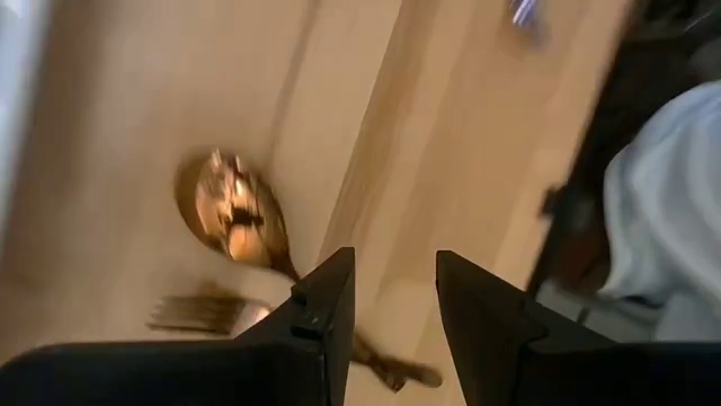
Operator: Is the fingertip distance to the small fork at (x=208, y=312) shorter than 17 cm? True or false?
Robot: True.
